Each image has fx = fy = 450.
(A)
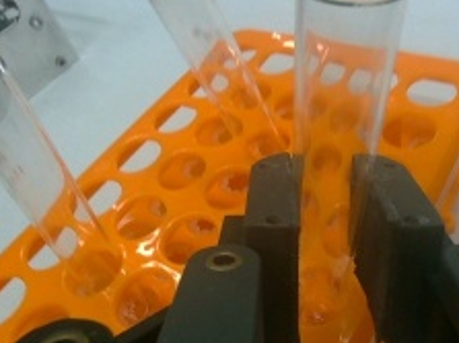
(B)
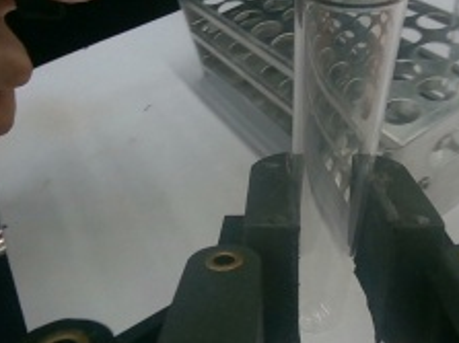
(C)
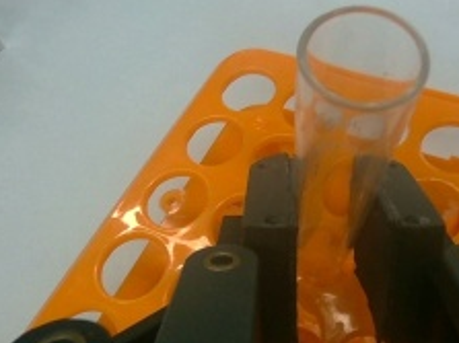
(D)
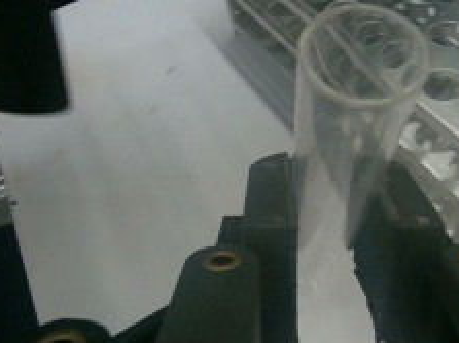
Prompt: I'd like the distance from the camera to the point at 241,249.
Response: 77 millimetres.

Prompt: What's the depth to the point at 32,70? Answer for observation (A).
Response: 329 millimetres.

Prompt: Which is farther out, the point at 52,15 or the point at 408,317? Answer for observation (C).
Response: The point at 52,15.

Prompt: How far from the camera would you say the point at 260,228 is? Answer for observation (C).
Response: 77 millimetres.

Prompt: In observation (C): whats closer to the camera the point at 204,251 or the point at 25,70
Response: The point at 204,251.

